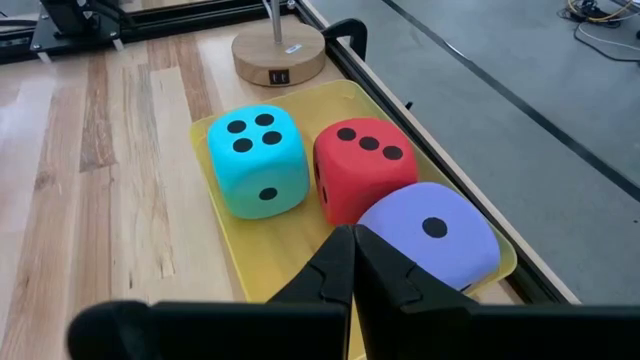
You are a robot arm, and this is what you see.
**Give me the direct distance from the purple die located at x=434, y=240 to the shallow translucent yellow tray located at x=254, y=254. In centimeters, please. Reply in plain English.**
A straight line from the purple die located at x=434, y=240 to the shallow translucent yellow tray located at x=254, y=254 would be 16.3 cm long.

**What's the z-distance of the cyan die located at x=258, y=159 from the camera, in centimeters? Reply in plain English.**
From the viewpoint of this photo, the cyan die located at x=258, y=159 is 26.8 cm away.

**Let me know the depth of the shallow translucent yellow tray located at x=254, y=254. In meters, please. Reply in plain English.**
In this image, the depth of the shallow translucent yellow tray located at x=254, y=254 is roughly 0.302 m.

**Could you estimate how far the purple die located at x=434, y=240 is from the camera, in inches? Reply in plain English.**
The range from the camera to the purple die located at x=434, y=240 is 8.7 in.

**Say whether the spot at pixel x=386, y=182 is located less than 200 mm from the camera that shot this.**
nope

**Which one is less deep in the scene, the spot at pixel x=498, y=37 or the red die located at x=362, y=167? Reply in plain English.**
Checking the spot at pixel x=498, y=37 against the red die located at x=362, y=167, the one with less depth is the red die located at x=362, y=167.

